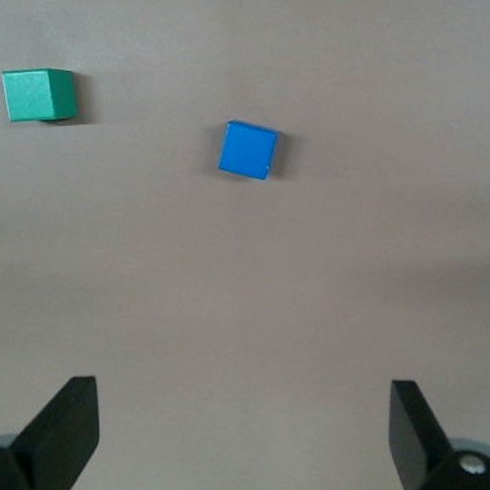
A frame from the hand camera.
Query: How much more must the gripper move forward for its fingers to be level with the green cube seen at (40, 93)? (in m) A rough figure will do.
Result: approximately 0.35m
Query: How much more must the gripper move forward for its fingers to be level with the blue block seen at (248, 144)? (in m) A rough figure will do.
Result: approximately 0.35m
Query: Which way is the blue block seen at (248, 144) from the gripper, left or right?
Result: left
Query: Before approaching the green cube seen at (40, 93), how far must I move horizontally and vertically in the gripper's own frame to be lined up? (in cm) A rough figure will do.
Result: 23cm left and 14cm up
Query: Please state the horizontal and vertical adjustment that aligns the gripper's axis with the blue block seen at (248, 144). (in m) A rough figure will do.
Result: 0.02m left and 0.09m up
